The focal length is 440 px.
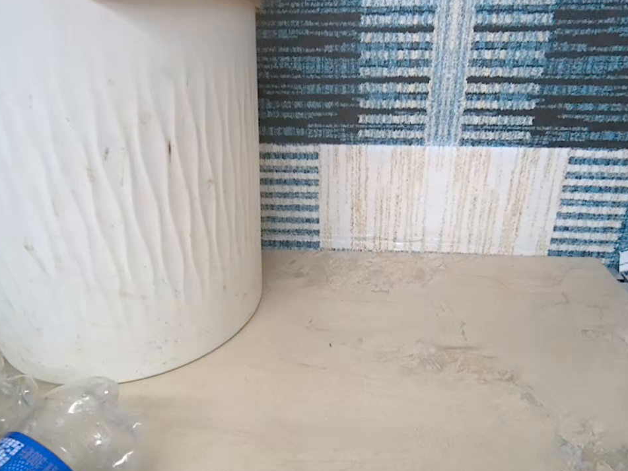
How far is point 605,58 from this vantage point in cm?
41.7

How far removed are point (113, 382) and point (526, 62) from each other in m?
0.437

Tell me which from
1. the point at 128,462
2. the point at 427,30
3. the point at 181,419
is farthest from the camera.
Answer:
the point at 427,30

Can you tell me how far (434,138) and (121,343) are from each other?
339 mm

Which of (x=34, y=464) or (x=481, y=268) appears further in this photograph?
(x=481, y=268)

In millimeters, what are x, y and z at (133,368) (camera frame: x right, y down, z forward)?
(-129, 90, 318)

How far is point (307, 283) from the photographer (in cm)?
43.4

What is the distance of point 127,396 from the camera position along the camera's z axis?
30.9 cm

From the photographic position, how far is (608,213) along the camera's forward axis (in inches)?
18.24

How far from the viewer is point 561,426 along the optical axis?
0.270m

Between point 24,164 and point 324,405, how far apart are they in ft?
0.721

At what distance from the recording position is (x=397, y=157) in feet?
1.560

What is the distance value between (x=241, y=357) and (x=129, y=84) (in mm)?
190

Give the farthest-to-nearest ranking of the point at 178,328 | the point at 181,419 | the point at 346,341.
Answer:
the point at 346,341, the point at 178,328, the point at 181,419

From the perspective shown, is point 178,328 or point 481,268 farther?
point 481,268

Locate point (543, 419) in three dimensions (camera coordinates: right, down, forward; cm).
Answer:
(15.1, 11.3, 27.5)

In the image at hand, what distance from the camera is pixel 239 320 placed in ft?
1.176

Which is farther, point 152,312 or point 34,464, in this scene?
point 152,312

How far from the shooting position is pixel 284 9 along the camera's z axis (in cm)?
44.3

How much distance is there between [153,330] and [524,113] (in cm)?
38.5

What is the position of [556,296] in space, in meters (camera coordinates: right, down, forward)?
(0.226, 0.055, 0.403)

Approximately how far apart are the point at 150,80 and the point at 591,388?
13.29 inches

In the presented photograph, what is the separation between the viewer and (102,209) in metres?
0.267
